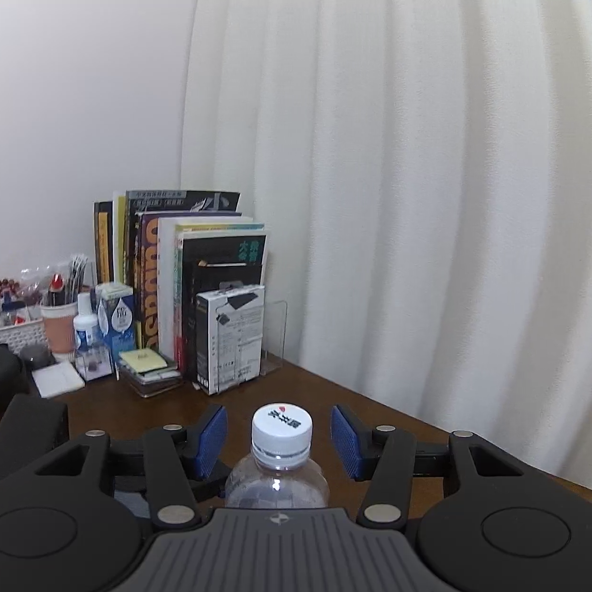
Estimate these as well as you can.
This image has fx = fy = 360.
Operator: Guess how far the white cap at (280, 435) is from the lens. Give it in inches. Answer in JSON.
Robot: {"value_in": 5.9}
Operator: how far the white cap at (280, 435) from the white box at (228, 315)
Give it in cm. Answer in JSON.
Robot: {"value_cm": 34.0}
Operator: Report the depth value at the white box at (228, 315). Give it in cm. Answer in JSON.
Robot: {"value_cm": 47.8}
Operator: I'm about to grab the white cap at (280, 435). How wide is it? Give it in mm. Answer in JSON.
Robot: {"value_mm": 27}
